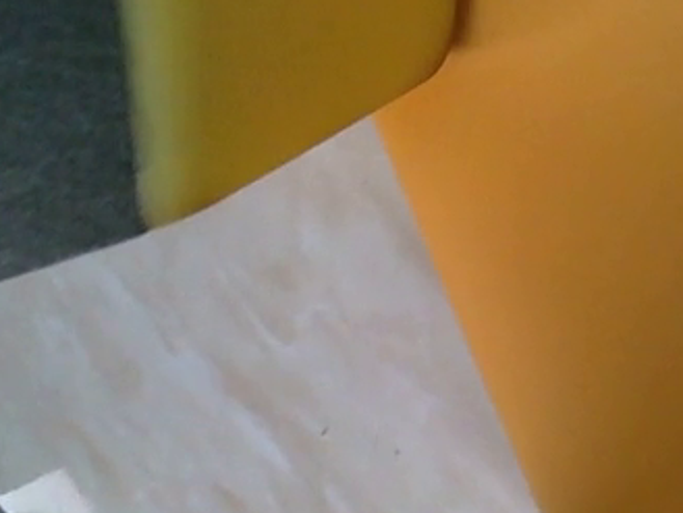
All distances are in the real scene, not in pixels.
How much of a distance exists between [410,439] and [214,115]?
63mm

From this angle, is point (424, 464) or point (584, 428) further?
point (424, 464)

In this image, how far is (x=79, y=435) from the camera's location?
21.2cm

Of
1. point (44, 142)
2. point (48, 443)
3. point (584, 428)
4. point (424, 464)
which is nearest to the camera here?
point (44, 142)

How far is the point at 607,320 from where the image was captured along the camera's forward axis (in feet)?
0.289

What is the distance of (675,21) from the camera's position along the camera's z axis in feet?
0.246

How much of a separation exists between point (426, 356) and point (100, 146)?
55mm

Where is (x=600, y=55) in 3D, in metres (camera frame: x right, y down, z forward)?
(0.026, -0.020, 0.082)

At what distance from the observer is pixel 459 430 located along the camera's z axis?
11.1cm

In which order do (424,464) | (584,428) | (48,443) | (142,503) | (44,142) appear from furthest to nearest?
(48,443), (142,503), (424,464), (584,428), (44,142)

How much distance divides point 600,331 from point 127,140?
5.3 cm

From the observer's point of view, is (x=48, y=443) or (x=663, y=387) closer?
(x=663, y=387)

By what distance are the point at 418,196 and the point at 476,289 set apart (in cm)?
1.4

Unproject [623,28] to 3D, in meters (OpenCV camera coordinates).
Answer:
(0.027, -0.022, 0.079)

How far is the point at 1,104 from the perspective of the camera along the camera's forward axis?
71 millimetres

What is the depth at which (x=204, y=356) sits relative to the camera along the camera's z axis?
0.511ft

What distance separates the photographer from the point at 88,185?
2.95 inches

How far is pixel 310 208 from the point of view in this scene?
0.400 feet

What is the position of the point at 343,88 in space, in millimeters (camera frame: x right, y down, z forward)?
(0, -16, 83)

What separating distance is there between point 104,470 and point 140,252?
0.240 ft

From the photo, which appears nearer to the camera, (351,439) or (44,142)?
(44,142)

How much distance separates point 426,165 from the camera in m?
0.102
